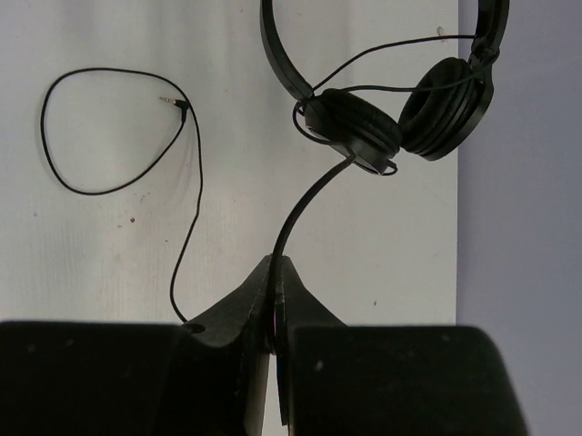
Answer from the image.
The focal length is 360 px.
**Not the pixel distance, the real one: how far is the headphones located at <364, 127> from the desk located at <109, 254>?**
10.0 inches

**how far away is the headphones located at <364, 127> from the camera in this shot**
9.2 inches

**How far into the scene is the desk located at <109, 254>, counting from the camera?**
12.9 inches

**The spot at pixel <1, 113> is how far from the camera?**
11.1 inches

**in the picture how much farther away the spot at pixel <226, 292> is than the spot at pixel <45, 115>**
3.9 inches

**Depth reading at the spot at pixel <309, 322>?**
3.1 inches

